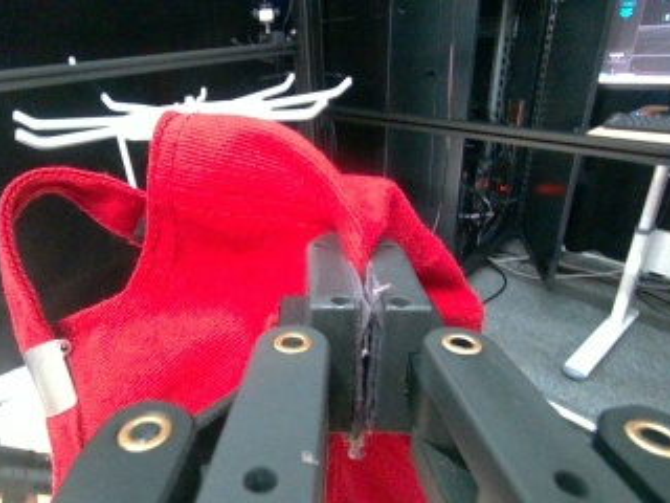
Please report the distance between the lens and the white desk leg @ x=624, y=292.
Approximately 1.62 m.
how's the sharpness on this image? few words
Slightly soft and grainy
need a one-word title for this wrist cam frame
Grasp
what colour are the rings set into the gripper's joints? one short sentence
They're a brass or gold colour.
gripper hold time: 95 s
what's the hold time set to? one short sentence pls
The gripper hold time is 95 s.
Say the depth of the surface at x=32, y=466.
Depth: 0.38 m.
